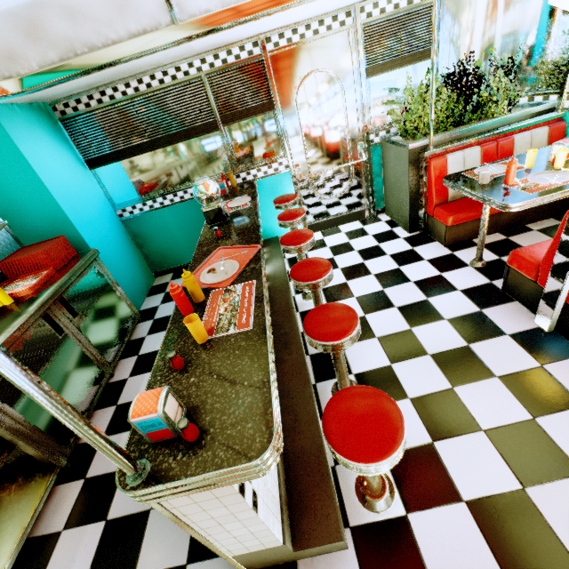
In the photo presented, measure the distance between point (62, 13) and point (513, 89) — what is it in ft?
16.0

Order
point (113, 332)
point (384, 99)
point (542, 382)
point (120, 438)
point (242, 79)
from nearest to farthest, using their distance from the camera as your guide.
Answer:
point (542, 382) → point (120, 438) → point (113, 332) → point (242, 79) → point (384, 99)

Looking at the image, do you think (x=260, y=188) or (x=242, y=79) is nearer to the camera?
(x=242, y=79)

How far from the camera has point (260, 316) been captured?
157cm

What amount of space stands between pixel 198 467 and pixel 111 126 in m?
4.43

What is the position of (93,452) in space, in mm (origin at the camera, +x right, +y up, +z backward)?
(-1669, -1467, -2490)

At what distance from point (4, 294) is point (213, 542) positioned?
9.24 ft

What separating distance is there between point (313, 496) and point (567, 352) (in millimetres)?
2153

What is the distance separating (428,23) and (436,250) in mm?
2781

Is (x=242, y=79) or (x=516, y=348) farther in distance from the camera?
(x=242, y=79)

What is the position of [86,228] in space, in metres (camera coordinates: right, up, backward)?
(-2.52, 0.71, -3.63)

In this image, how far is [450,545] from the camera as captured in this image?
1490mm

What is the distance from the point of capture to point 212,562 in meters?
1.68

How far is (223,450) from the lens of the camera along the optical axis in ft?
3.33

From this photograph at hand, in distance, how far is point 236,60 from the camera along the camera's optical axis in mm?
3539

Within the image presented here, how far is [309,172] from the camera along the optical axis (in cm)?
433

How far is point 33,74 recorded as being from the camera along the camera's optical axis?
101 inches

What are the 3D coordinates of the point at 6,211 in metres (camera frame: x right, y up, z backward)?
(-3.19, 0.84, -3.27)

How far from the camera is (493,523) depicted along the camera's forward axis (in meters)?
1.52

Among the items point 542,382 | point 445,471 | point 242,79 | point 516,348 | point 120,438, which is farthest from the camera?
point 242,79

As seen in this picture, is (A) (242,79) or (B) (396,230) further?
(B) (396,230)

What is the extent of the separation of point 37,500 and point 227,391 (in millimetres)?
2163

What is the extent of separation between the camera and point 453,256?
342cm
